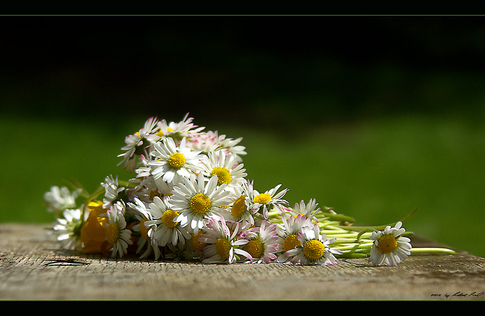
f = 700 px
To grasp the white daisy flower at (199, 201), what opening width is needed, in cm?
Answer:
About 2.2 cm.
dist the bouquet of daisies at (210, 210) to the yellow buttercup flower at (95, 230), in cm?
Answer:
About 5.0 cm.
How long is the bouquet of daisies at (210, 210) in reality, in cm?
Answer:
About 14.8 cm.
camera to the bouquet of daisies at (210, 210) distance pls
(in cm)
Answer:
24.8 cm or so.
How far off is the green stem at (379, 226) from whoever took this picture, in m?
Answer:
The green stem at (379, 226) sits about 0.260 m away.
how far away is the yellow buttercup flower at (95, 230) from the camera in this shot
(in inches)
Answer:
Approximately 10.5 in.
